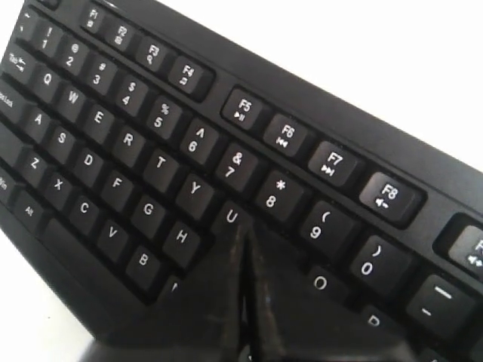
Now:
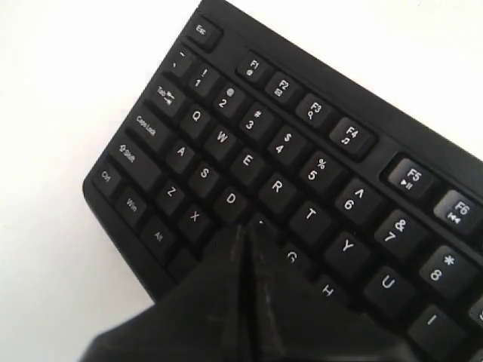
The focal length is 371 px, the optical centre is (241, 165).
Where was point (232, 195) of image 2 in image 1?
[89, 157]
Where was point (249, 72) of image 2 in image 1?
[90, 24]
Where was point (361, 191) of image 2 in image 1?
[201, 130]
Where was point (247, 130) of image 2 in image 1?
[95, 86]
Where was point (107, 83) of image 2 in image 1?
out of view
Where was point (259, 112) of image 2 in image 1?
[103, 64]
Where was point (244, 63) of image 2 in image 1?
[84, 15]
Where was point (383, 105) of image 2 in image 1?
[216, 38]
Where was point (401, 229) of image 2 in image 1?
[239, 163]
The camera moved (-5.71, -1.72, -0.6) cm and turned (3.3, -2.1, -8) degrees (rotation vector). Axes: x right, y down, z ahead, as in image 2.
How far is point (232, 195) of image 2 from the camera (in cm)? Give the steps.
Match in image 1: (89, 157)
Lens distortion: small
Corrected for the turn = (89, 157) rotated by (-3.3, 2.1, 8) degrees = (106, 158)
Parallax in x = 106 - 232 = -126 px
Pixels from centre = 106 - 241 = -135 px
Depth = (focal length * move right - pixels from centre * move ahead) / parallax = (371 * (-5.71) - (-135) * (-0.6)) / (-126) = (-2118.41 - 81) / (-126) = -2199.41 / (-126) = 17.5 cm
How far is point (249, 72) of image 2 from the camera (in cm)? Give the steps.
Match in image 1: (90, 24)
Lens distortion: small
Corrected for the turn = (90, 24) rotated by (-3.3, 2.1, 8) degrees = (127, 32)
Parallax in x = 127 - 249 = -122 px
Pixels from centre = 127 - 241 = -114 px
Depth = (focal length * move right - pixels from centre * move ahead) / parallax = (371 * (-5.71) - (-114) * (-0.6)) / (-122) = (-2118.41 - 68.4) / (-122) = -2186.81 / (-122) = 17.9 cm
